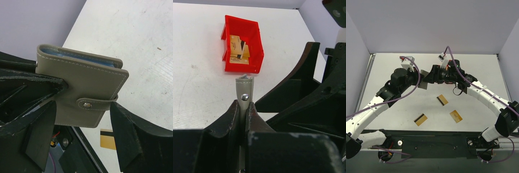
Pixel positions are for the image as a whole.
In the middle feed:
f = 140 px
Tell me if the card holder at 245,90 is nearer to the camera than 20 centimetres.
yes

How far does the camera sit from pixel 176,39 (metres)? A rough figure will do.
Its depth is about 0.43 metres.

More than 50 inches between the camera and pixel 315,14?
no

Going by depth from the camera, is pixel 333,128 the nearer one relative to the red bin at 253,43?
yes

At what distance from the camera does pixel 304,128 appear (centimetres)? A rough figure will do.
Close to 14 centimetres.

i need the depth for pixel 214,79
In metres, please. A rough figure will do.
It's roughly 0.44 metres from the lens.

